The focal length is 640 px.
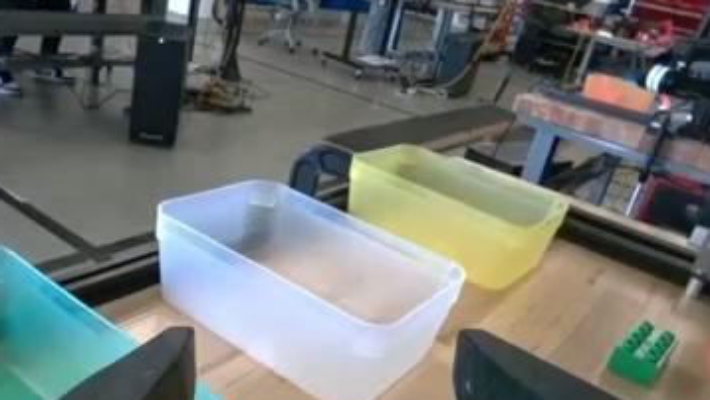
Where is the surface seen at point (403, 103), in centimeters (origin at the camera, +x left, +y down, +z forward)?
(-37.0, -75.8, 528.5)

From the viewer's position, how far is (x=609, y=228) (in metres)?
0.761

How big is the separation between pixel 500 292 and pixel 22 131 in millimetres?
3265

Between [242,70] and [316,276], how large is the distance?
16.355 feet

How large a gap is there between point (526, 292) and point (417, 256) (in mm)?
177

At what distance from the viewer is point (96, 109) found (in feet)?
12.442

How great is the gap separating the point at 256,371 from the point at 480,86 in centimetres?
536.6

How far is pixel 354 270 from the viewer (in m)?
0.481

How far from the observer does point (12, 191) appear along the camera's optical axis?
2.538 meters

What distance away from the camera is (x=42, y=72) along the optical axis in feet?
12.767

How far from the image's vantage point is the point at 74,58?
3.776 meters

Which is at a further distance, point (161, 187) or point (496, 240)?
point (161, 187)

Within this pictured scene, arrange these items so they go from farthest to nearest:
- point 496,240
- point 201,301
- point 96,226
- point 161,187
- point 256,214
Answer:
point 161,187 → point 96,226 → point 496,240 → point 256,214 → point 201,301

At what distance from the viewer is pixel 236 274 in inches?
14.92

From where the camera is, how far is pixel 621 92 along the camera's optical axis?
1797 mm

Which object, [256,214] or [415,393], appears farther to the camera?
[256,214]

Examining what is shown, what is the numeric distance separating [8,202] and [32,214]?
0.461 ft

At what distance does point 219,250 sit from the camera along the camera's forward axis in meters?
0.383

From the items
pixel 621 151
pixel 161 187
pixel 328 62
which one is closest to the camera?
pixel 621 151

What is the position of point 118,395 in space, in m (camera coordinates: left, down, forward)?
(0.029, 0.024, 0.073)

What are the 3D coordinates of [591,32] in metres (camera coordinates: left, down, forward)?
(-1.639, -1.163, 4.816)

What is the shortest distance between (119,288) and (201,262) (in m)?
0.070

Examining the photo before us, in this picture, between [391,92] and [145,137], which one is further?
[391,92]
